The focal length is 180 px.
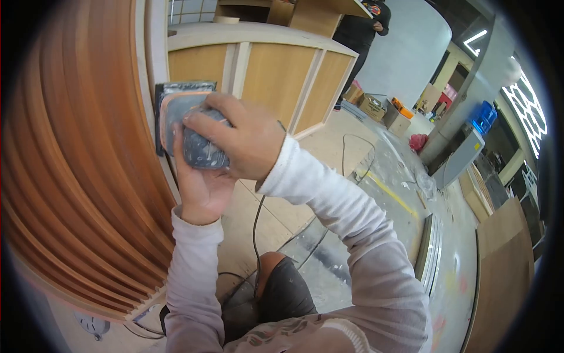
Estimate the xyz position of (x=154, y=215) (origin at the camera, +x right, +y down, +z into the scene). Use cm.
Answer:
(-24.7, 7.5, 30.3)

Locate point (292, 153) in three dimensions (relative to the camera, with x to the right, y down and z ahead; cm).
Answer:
(2.0, -3.1, 21.9)

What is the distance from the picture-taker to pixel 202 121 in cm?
15.4

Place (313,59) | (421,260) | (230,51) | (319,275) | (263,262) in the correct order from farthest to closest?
1. (421,260)
2. (319,275)
3. (313,59)
4. (263,262)
5. (230,51)

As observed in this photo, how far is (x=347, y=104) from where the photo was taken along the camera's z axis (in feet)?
6.28

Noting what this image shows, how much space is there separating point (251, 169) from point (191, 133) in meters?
0.08

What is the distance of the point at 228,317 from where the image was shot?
57.2 cm

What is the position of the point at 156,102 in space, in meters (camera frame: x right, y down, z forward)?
(-0.162, -0.104, 0.189)

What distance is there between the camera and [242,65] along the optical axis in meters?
0.39

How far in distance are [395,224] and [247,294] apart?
1.13 metres

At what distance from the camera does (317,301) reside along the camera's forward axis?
0.68 metres

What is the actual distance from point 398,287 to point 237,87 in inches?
21.70

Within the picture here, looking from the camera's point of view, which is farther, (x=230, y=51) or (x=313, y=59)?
(x=313, y=59)

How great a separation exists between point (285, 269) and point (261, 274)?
2.83 inches

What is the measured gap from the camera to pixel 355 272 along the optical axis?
24.5 cm

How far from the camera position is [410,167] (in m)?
1.65

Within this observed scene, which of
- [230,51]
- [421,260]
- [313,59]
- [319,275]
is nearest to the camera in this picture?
[230,51]

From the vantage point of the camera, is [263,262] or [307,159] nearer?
[307,159]

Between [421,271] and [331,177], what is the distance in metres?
1.20

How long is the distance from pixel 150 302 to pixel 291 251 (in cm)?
67.5

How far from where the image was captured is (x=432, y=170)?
5.231ft

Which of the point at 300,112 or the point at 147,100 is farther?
the point at 300,112

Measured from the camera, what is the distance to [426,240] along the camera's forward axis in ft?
3.27
